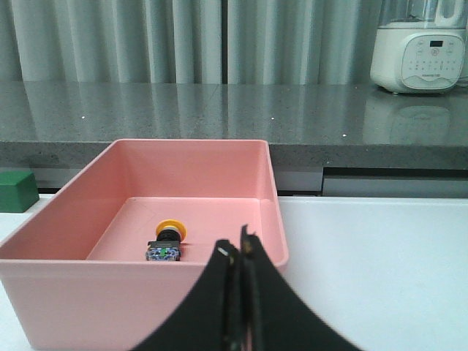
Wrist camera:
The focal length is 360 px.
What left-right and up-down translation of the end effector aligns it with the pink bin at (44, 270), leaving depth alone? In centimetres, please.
15.0 to the left, 10.4 down
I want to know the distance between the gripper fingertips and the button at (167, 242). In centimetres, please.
31.8
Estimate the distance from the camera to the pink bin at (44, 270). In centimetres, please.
28.3
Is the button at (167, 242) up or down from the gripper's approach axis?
down
